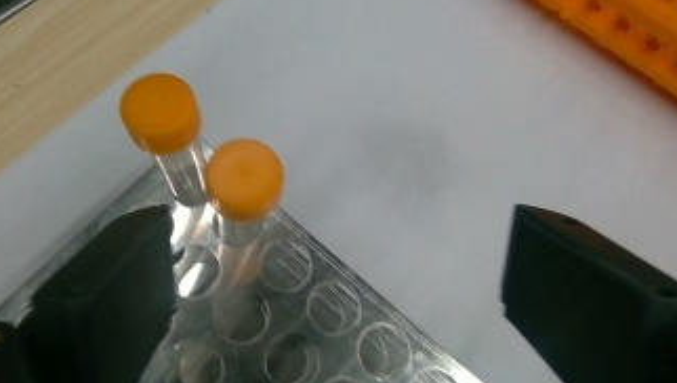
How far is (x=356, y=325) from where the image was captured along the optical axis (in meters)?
0.164

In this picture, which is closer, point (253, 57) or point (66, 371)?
point (66, 371)

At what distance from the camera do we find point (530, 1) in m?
0.336

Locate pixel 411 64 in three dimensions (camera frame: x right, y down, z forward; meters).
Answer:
(0.046, -0.081, 0.299)

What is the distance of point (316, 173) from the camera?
0.856 ft

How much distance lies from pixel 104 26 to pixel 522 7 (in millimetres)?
287

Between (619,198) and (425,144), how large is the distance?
12.4cm

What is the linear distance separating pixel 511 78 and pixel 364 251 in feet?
0.512

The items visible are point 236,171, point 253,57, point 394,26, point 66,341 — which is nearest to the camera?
point 66,341

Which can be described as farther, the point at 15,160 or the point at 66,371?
the point at 15,160

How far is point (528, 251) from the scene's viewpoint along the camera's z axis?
0.301 feet

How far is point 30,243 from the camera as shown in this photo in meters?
0.219

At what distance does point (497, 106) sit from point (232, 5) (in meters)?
0.181

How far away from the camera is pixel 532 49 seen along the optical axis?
321 mm

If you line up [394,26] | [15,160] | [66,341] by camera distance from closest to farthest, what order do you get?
[66,341] → [15,160] → [394,26]

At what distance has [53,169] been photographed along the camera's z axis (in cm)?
23.3

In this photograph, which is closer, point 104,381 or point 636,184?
point 104,381

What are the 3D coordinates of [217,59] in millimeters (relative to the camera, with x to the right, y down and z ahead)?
(-74, -80, 275)

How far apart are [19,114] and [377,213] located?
223 millimetres

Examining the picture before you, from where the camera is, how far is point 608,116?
0.313 m

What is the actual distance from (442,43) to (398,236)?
13.8 centimetres

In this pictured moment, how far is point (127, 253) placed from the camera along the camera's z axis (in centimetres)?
7.3

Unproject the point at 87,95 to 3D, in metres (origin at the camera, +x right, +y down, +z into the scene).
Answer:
(-0.157, -0.060, 0.273)
